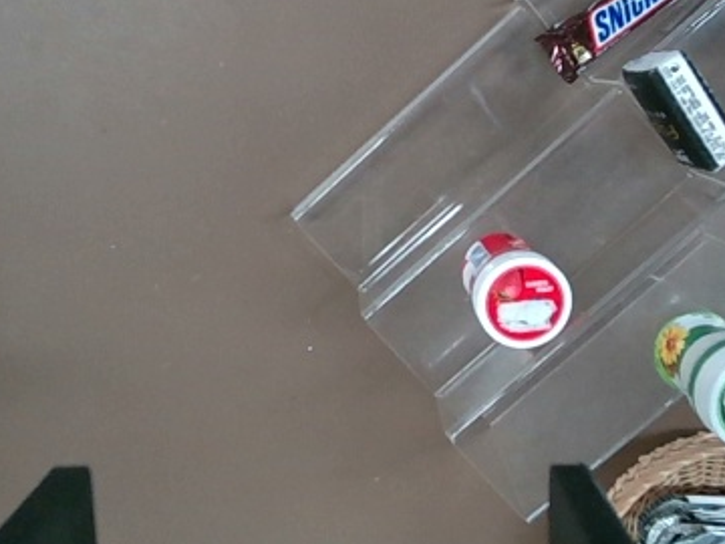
**depth of the point at [174, 202] relative to the point at [514, 341], how much more
[millimeters]**
Looks like 202 millimetres.

**Tell me the distance from the camera to the point at [617, 31]. [millimeters]**
Roughly 504 millimetres.

**Compute the norm of the vector from the point at [174, 202] to the point at [433, 238]. [millimeters]**
approx 202 millimetres

